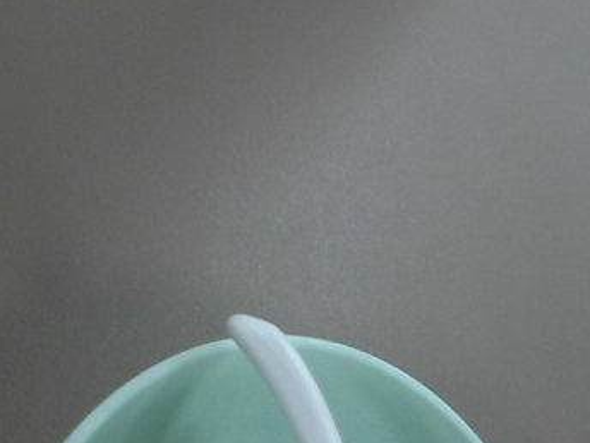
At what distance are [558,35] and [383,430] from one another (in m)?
0.27

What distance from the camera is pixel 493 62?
1.224ft

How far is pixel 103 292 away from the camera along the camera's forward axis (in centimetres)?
24.1

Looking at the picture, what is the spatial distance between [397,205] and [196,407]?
135 millimetres

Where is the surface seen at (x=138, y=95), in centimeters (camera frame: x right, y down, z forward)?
(-5.4, -4.4, 27.8)

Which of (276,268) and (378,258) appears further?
(378,258)

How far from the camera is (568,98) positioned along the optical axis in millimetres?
387

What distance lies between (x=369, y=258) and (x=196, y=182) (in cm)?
6.9

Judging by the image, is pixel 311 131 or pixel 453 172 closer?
pixel 311 131

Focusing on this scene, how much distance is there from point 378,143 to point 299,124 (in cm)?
3.5

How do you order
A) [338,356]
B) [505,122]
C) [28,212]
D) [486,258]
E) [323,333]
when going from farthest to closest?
1. [505,122]
2. [486,258]
3. [323,333]
4. [28,212]
5. [338,356]

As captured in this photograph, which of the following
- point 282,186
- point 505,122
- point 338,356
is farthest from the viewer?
point 505,122

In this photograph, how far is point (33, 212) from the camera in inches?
9.56

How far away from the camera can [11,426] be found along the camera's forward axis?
213 millimetres

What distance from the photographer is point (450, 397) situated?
27.8 centimetres

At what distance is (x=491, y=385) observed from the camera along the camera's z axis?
0.943 feet

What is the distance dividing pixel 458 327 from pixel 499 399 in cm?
2.9

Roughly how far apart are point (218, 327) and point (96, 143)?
72 millimetres

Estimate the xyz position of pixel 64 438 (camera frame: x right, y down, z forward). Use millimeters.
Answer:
(-62, 59, 218)

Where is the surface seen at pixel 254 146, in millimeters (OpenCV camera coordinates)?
(-15, -27, 290)

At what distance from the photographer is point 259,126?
29.6 cm

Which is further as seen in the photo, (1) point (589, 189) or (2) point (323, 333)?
(1) point (589, 189)

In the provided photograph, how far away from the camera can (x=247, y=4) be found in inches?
12.64
